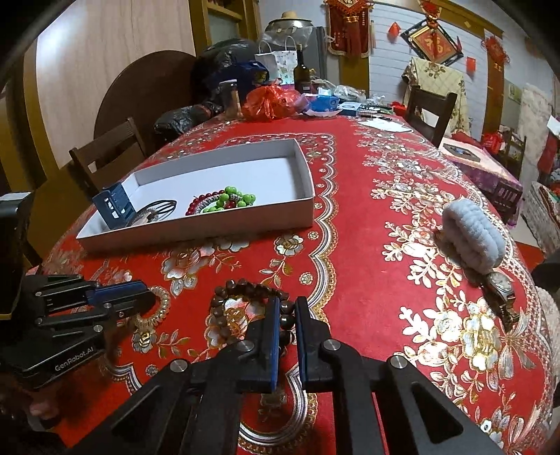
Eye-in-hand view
Operator: The spot at pixel (362, 84) — depth?
Robot: 192.3 cm
Operator: nearer the camera? the spot at pixel (433, 247) or the spot at pixel (316, 113)
Robot: the spot at pixel (433, 247)
Operator: Need to know if the spot at pixel (448, 154) is further from the camera than the spot at pixel (380, 275).
Robot: yep
Operator: How far are the spot at pixel (362, 84) and the spot at pixel (380, 275) from each other?
Robot: 281.1 cm
Operator: Seen from the camera, which is farther off, the spot at pixel (208, 306) or the spot at pixel (419, 329)?
Robot: the spot at pixel (208, 306)
Operator: How far is the spot at pixel (419, 329) located from the spot at pixel (316, 113)?
Robot: 69.5 cm
Operator: Let me check the distance from the spot at pixel (433, 247) to the spot at pixel (208, 306).
Robot: 21.8 cm
